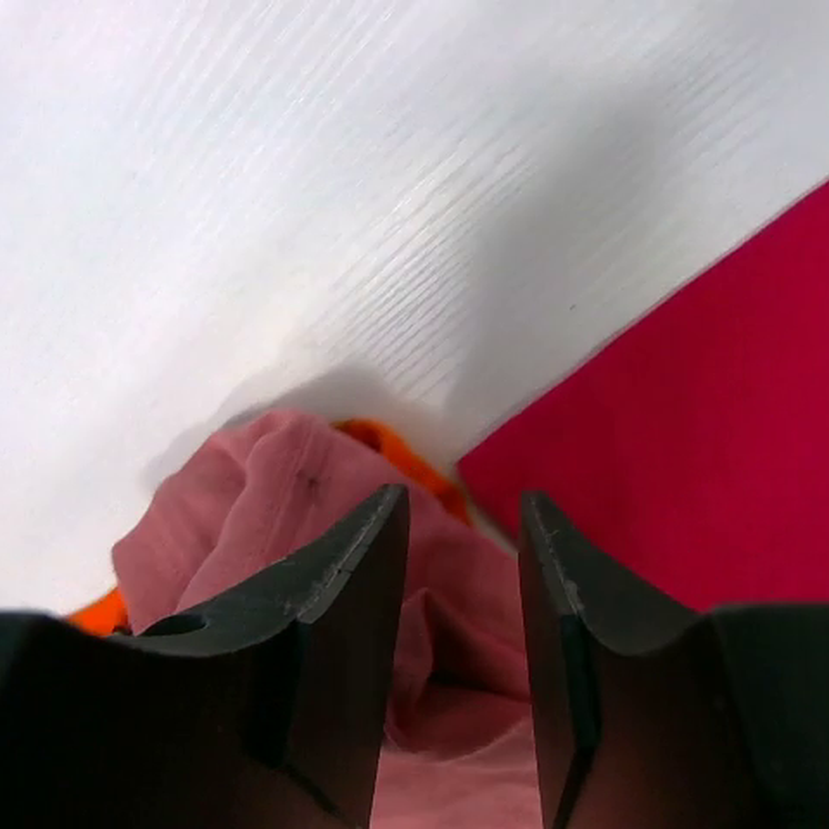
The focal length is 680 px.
<question>Do I correct left or right to get aligned with the red cloth near (817, 427)? Reply in plain English.</question>
<answer>Right, no doubt.</answer>
